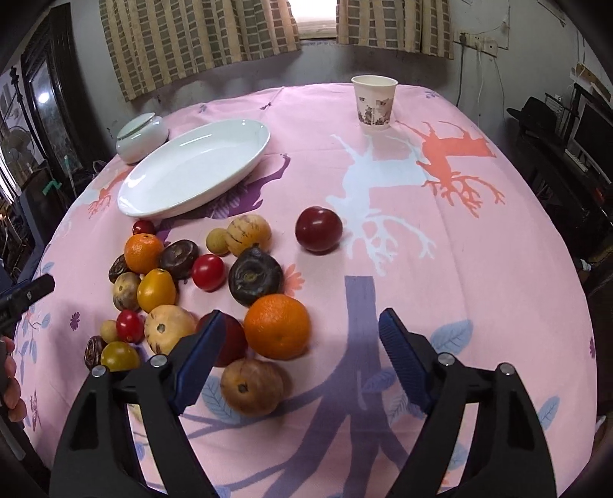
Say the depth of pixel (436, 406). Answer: 4.9 cm.
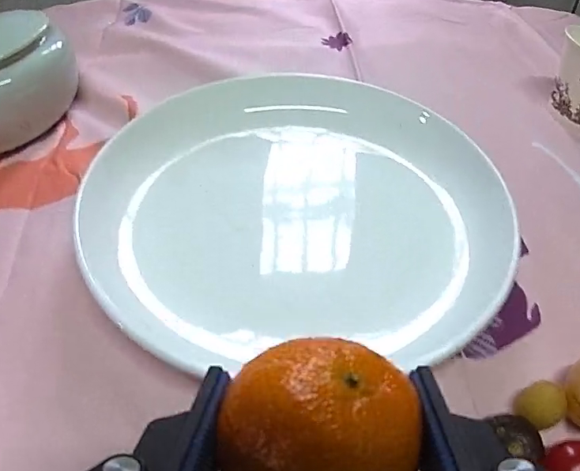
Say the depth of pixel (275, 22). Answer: 47.1 cm.
